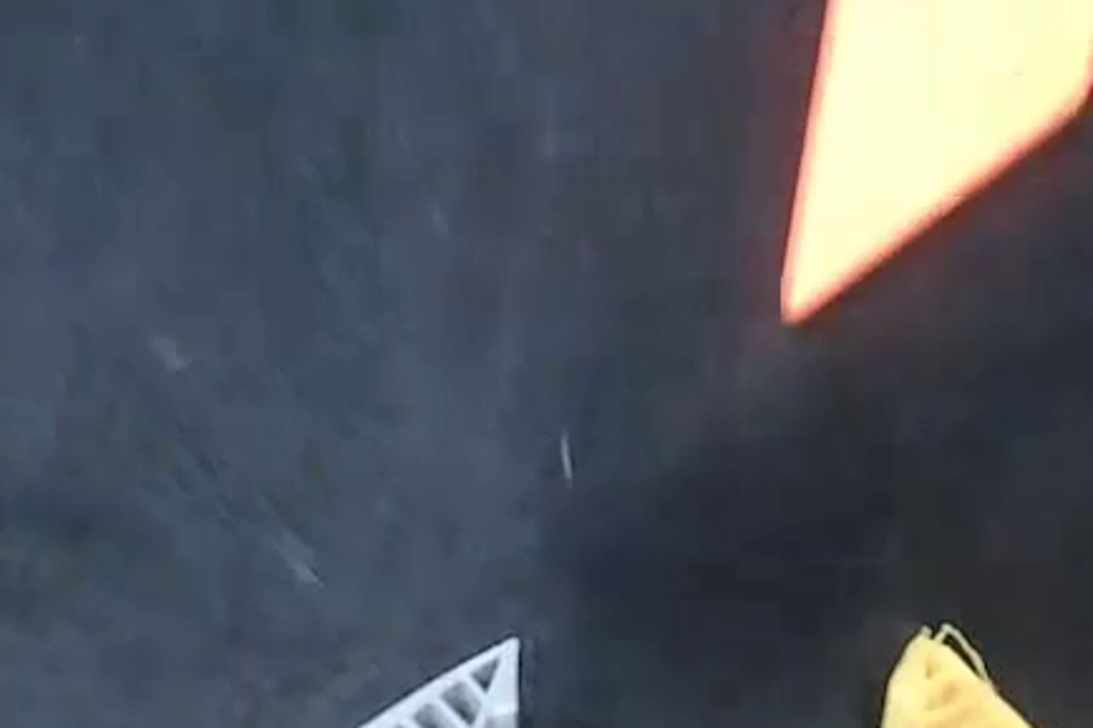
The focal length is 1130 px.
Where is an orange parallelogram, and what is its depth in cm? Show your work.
Position in the image: (968, 21)
Edges: (815, 94), (1048, 133)
Apparent size = √((1048 - 815)² + (133 - 94)²) = 236 px
Actual size ≈ 2.5 cm
Distance from the camera = focal length · actual size / apparent size = 1130 · 2.5 / 236 = 12.0 cm
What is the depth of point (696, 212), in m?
0.125
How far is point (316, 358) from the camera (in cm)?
13.1
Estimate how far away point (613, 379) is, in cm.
13.0
